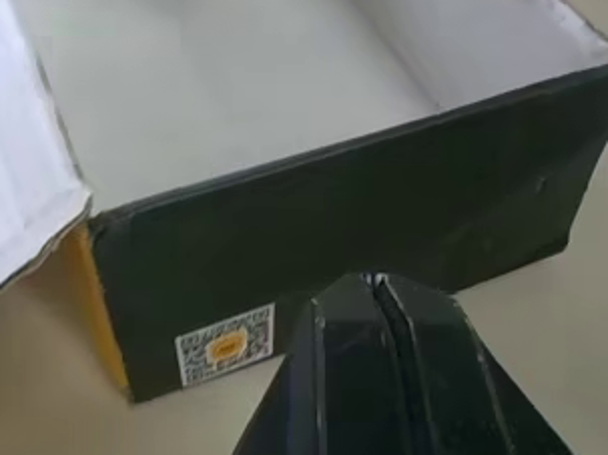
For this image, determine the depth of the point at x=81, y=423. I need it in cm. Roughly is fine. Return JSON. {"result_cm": 17}
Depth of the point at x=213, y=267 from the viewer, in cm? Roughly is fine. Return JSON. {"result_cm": 16}
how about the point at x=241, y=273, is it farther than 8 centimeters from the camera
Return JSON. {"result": true}
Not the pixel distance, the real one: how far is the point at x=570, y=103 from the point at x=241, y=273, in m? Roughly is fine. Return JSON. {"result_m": 0.08}
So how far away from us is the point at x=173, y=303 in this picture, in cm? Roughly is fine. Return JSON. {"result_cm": 16}
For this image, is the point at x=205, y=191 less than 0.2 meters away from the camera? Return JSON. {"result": true}
